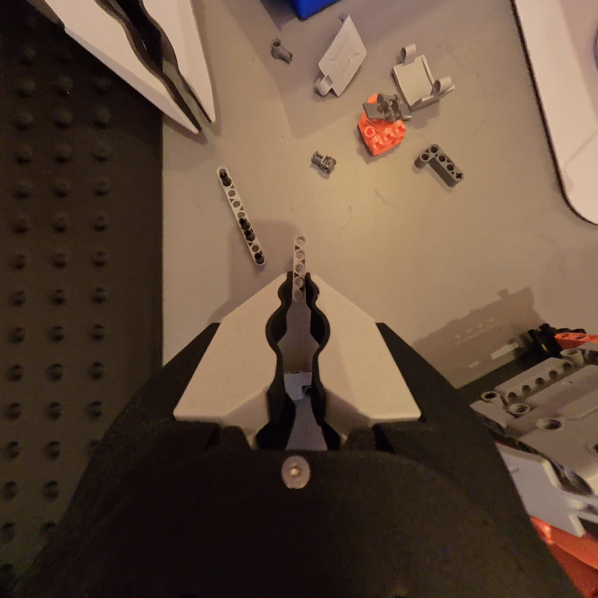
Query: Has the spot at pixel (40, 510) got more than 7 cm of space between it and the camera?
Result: yep
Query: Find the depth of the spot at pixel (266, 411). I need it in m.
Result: ~0.071 m
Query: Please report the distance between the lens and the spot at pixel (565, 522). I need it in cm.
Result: ~7.6 cm
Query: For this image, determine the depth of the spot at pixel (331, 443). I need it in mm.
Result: ~161 mm
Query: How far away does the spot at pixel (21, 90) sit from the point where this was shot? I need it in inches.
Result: ~6.1 in
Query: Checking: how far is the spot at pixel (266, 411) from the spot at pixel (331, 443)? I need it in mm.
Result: ~113 mm
